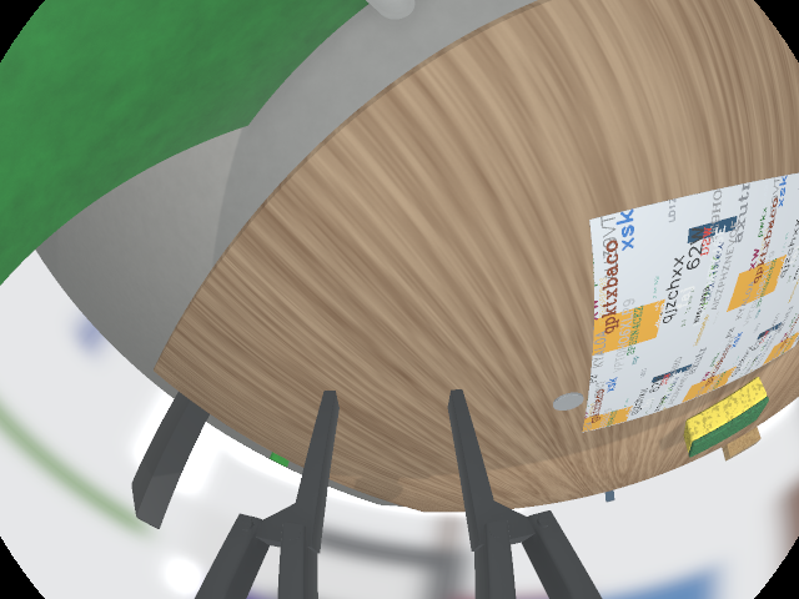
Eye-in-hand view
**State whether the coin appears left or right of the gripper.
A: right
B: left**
A

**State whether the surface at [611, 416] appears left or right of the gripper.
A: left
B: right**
B

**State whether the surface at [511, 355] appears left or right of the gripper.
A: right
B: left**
A

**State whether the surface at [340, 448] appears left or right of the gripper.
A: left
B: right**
A

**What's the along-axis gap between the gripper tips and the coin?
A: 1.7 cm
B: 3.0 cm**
B

